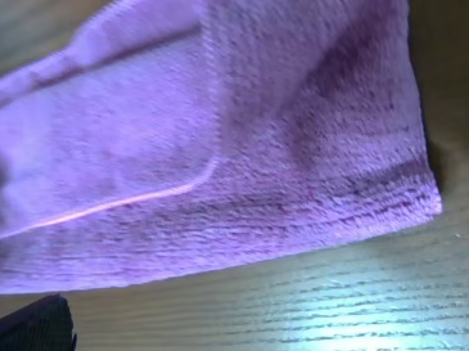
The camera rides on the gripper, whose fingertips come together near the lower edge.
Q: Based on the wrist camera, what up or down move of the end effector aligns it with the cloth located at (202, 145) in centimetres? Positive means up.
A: 1.1
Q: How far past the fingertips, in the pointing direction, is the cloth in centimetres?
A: 10.0
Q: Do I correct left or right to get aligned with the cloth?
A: left
